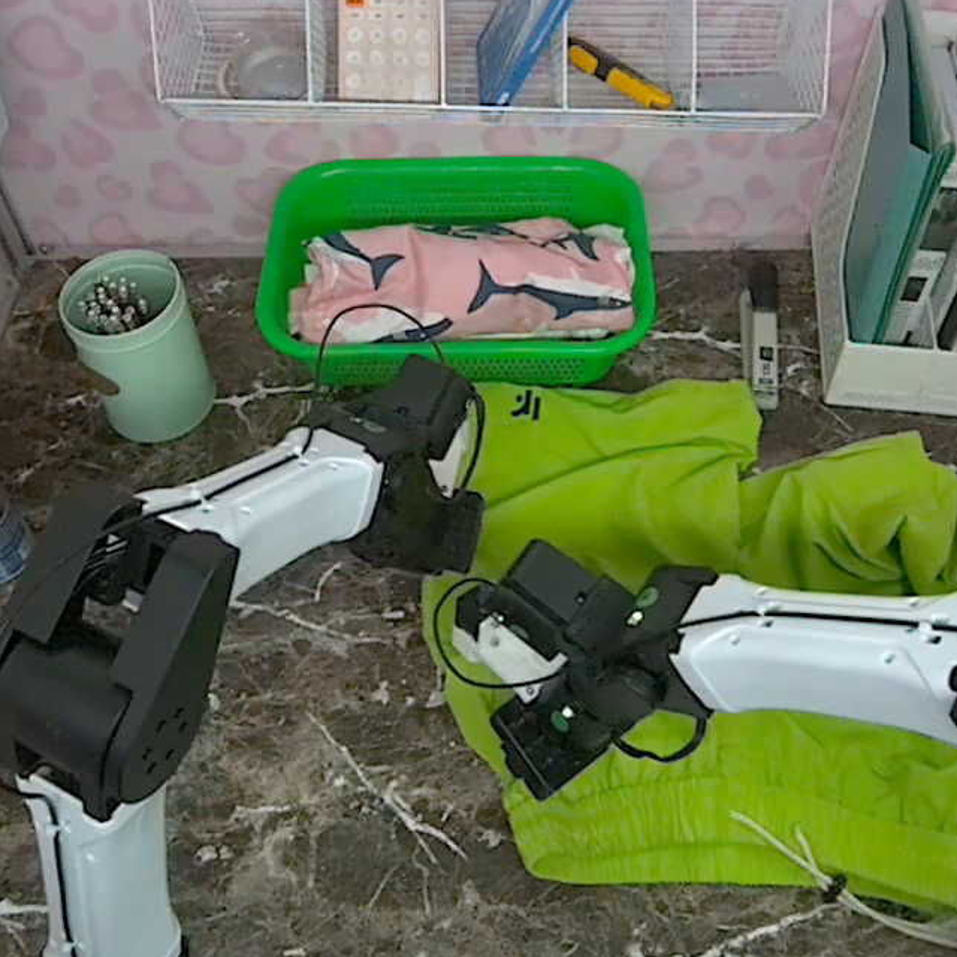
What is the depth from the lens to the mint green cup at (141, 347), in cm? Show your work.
Opposite edges: (87, 367), (195, 327)
True span ≈ 10.9 cm
Span in pixels = √((195 − 87)² + (367 − 327)²) = 115 px
Focal length ≈ 1120 px
Depth = focal length × true span ÷ span in pixels = 1120 × 10.9 ÷ 115 = 106.2 cm
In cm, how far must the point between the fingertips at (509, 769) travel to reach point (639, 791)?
10.0
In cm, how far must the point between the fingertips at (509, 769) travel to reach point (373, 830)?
11.2
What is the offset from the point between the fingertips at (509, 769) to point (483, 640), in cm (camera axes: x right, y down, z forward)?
-1.9, -11.0, -3.9
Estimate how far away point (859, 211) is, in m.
1.069
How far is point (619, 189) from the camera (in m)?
1.180
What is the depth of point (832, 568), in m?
0.947
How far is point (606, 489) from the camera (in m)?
1.008
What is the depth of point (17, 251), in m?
1.243
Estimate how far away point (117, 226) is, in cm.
125.7
